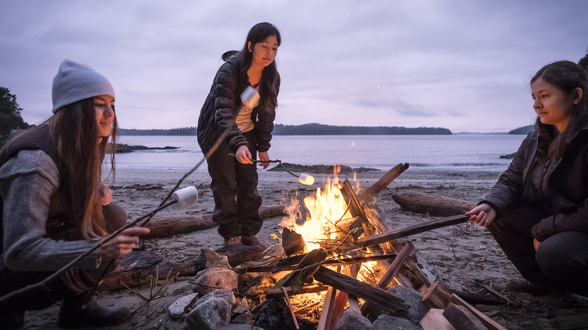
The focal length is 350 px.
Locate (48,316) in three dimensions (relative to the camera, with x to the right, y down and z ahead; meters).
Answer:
(-2.03, 1.26, 2.89)

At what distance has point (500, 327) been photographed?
1985 millimetres

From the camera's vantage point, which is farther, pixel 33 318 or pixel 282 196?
pixel 282 196

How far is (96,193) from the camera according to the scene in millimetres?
2332

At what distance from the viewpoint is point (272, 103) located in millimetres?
4314

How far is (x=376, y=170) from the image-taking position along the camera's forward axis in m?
18.2

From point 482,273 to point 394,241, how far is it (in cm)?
117

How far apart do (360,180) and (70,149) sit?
1094 cm

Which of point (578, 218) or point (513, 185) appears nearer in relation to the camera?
point (578, 218)

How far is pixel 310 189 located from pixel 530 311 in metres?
6.43

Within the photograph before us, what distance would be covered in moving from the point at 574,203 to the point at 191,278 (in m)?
3.33

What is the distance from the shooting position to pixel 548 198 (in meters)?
2.71

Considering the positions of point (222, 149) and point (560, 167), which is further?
point (222, 149)

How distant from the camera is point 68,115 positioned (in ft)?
6.88

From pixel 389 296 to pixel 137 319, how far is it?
1988 millimetres

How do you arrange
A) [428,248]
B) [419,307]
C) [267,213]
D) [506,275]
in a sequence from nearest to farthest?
[419,307] → [506,275] → [428,248] → [267,213]

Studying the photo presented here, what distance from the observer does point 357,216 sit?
3.79 metres

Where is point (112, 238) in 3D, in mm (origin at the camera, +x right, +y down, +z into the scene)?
(-944, 386, 1818)

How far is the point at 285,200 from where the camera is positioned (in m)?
7.53

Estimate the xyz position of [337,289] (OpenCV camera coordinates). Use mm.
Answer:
(317, 910, 2513)

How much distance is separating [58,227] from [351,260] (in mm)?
2093

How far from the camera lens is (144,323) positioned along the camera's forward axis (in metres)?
2.72

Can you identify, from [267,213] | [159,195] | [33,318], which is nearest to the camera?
[33,318]
